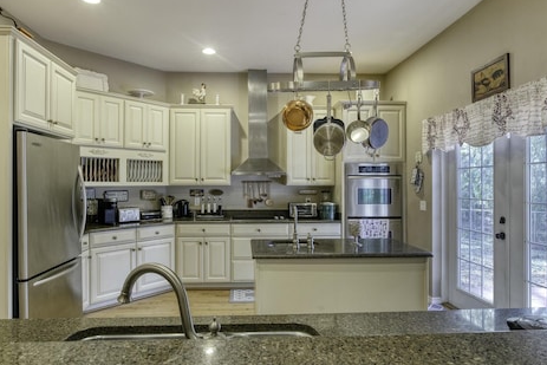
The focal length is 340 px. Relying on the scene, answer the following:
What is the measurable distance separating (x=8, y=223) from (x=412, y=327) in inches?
90.9

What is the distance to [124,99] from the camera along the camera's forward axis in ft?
12.7

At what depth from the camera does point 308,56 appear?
230 cm

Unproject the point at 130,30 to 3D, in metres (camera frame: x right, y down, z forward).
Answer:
(-1.43, -1.52, 3.35)

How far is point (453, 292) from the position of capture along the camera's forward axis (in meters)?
3.52

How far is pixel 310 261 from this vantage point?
2.38 m

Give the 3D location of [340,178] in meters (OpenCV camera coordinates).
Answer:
(0.84, -0.04, 4.36)

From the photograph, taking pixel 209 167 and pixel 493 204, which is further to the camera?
pixel 209 167

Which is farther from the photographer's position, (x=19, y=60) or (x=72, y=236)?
(x=72, y=236)

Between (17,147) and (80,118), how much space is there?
5.13ft

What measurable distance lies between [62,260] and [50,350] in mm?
2252

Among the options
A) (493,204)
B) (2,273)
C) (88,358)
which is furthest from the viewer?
(493,204)

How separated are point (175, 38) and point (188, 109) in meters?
0.98

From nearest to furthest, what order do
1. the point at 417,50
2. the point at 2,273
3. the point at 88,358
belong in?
the point at 88,358 → the point at 2,273 → the point at 417,50

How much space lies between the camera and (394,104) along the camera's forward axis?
429cm

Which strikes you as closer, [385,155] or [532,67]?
[532,67]

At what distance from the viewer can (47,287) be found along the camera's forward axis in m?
2.32

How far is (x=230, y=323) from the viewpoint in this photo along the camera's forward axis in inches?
42.8

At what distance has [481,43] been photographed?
115 inches

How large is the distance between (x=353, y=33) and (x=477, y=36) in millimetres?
1111

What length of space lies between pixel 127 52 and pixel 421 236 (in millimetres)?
3982

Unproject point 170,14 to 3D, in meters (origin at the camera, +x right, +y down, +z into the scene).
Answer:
(-0.94, -1.52, 3.05)

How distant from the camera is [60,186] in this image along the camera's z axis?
2.46 m
